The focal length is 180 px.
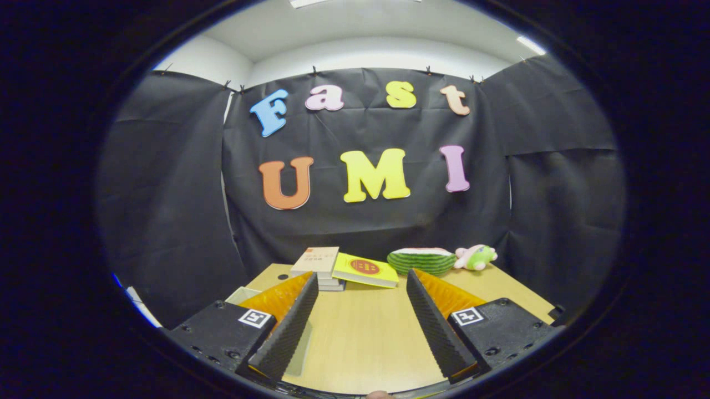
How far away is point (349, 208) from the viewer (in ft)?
3.216

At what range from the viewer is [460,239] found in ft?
3.185

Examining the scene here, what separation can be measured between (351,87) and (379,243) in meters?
1.139

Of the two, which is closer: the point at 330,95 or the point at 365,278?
the point at 365,278

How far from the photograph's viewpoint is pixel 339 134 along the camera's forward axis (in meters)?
0.973

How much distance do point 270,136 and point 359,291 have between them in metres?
1.107

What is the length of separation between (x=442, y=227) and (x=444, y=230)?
2.3cm

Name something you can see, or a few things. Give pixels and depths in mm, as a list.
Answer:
- yellow book (364, 270): 679 mm
- watermelon toy (422, 260): 672 mm
- plush toy (476, 257): 626 mm
- wooden table (366, 337): 383 mm

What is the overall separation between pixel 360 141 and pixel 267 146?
58.8cm

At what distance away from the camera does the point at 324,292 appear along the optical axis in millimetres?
646

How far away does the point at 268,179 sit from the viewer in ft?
3.183

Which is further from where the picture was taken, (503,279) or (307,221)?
(307,221)

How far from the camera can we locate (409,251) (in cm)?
72.5

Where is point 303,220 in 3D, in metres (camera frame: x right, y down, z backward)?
(-0.321, 0.091, -0.976)

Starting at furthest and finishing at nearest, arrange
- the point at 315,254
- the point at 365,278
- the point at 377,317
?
the point at 315,254
the point at 365,278
the point at 377,317

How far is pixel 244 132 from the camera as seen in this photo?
95.5 cm

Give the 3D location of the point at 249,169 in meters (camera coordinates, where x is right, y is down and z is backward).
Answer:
(-0.699, -0.264, -0.962)

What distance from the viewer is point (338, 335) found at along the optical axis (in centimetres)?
39.6
